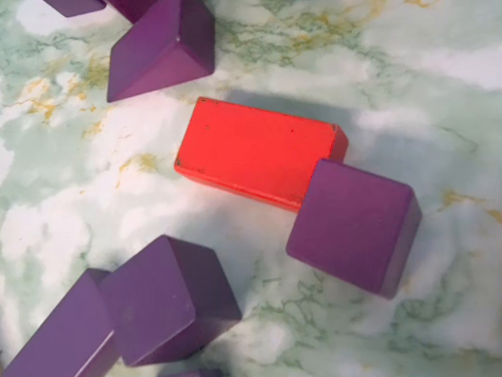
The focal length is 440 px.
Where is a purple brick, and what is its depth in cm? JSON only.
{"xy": [359, 215], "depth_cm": 12.3}
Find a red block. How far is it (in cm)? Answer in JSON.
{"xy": [250, 152], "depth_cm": 15.8}
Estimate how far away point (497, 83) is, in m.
0.15
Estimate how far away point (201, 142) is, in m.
0.17
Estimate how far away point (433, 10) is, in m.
0.16
